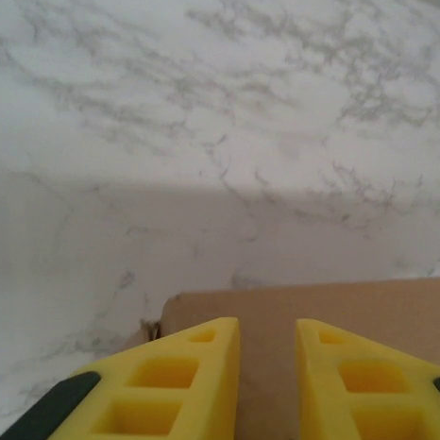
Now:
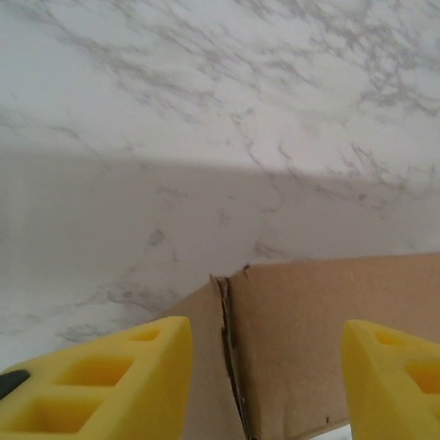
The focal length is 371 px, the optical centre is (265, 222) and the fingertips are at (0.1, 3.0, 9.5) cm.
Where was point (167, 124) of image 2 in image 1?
[135, 159]
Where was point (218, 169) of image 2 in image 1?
[190, 202]
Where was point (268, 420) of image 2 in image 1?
out of view
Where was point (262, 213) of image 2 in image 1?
[238, 244]
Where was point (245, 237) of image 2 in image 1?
[220, 271]
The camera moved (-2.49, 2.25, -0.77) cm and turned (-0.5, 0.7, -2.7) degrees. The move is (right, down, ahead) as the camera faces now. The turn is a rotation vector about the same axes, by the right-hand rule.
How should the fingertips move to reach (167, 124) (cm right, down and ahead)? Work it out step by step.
Same point in image 1: (135, 159)
Lens distortion: small
With the camera's turn undone = (135, 159) rotated by (0.5, -0.7, 2.7) degrees = (133, 149)
Shift in x = 133 − 167 = -34 px
Pixels from centre = 133 − 265 = -132 px
Depth = (focal length × move right − pixels from centre × move ahead) ÷ shift = (371 × (-2.49) − (-132) × (-0.77)) ÷ (-34) = (-923.79 − 101.64) ÷ (-34) = -1025.43 ÷ (-34) = 30.2 cm
Right of the camera = (x − centre x) × depth ÷ focal length = (167 − 265) × 30.2 ÷ 371 = -8.0 cm
Down from the camera = (y − centre y) × depth ÷ focal length = (124 − 222) × 30.2 ÷ 371 = -8.0 cm
Offset = (right, down, depth) − fingertips = (-8.0, -8.0, 30.2) − (0.1, 3.0, 9.5) = (-8.1, -11.0, 20.7) cm
Would closing now pinch that exact spot? no
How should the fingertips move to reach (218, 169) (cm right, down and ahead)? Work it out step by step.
Same point in image 1: (190, 202)
Lens distortion: small
With the camera's turn undone = (190, 202) rotated by (0.5, -0.7, 2.7) degrees = (186, 195)
Shift in x = 186 − 218 = -32 px
Pixels from centre = 186 − 265 = -79 px
Depth = (focal length × move right − pixels from centre × move ahead) ÷ shift = (371 × (-2.49) − (-79) × (-0.77)) ÷ (-32) = (-923.79 − 60.83) ÷ (-32) = -984.62 ÷ (-32) = 30.8 cm
Right of the camera = (x − centre x) × depth ÷ focal length = (218 − 265) × 30.8 ÷ 371 = -3.9 cm
Down from the camera = (y − centre y) × depth ÷ focal length = (169 − 222) × 30.8 ÷ 371 = -4.4 cm
Offset = (right, down, depth) − fingertips = (-3.9, -4.4, 30.8) − (0.1, 3.0, 9.5) = (-4.0, -7.4, 21.3) cm
Would closing now pinch that exact spot? no
